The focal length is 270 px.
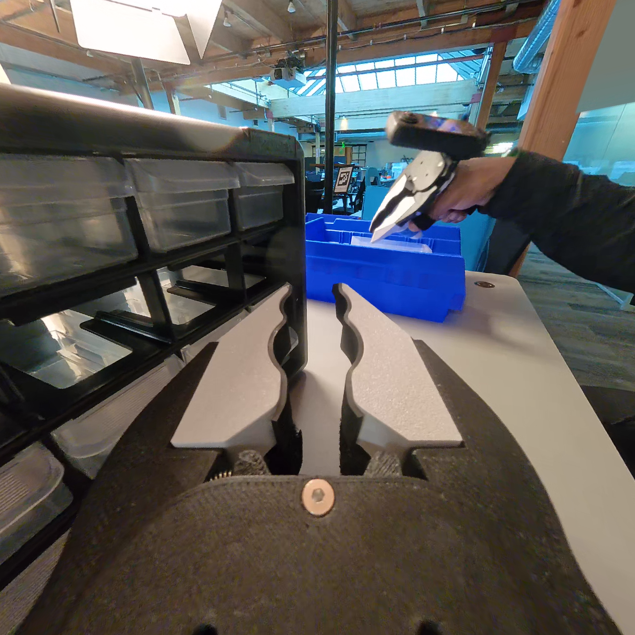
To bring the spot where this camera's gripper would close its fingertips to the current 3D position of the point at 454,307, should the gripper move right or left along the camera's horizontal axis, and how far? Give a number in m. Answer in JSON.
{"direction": "right", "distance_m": 0.186}

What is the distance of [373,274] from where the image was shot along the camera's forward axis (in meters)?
0.38

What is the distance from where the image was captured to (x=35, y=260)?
0.301 ft

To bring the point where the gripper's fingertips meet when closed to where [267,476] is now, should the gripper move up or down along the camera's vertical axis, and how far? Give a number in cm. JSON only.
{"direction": "down", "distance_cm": 5.1}

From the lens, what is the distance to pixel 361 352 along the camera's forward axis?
9.0 centimetres

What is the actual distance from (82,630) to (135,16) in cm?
78.8

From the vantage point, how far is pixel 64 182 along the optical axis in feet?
0.30

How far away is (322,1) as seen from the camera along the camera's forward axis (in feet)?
13.21

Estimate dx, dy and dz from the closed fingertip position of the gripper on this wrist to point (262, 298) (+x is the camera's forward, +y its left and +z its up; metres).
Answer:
(0.057, 0.044, -0.001)

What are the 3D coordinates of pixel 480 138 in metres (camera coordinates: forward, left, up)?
(0.325, -0.198, 0.218)

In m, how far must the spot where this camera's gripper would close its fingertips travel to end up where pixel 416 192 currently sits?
0.32

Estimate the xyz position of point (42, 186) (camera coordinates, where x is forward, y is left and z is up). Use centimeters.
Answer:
(8.6, 8.9, 4.2)

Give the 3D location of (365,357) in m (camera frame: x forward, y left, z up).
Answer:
(0.087, -0.016, -0.013)

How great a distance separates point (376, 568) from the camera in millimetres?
42

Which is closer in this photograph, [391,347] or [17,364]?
[391,347]

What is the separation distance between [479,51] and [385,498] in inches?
288.72

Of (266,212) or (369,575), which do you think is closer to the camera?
(369,575)

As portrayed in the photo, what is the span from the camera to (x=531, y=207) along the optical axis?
0.35 metres

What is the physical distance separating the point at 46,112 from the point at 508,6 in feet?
22.05

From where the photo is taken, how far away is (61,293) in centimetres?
9.8

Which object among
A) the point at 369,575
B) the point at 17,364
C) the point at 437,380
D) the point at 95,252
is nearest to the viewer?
the point at 369,575

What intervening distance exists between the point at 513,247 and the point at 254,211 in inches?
50.52

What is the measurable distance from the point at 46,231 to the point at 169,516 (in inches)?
4.07

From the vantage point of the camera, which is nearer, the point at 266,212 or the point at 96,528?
the point at 96,528

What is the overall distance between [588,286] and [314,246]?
3.71 metres

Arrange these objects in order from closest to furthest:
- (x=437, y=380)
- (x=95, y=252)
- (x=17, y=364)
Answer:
(x=437, y=380) < (x=95, y=252) < (x=17, y=364)

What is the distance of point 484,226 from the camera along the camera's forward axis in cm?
74.2
